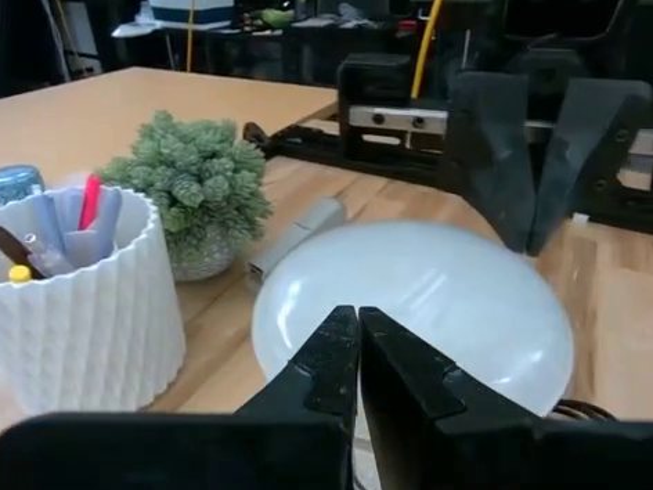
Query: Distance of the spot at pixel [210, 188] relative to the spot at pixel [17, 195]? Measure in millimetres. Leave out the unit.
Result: 341
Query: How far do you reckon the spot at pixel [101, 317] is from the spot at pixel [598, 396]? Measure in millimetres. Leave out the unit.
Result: 324
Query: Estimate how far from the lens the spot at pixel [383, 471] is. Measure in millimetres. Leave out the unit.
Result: 80
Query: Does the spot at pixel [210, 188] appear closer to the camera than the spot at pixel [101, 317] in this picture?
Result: No
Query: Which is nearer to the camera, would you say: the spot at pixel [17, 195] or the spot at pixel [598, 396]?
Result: spot at pixel [598, 396]
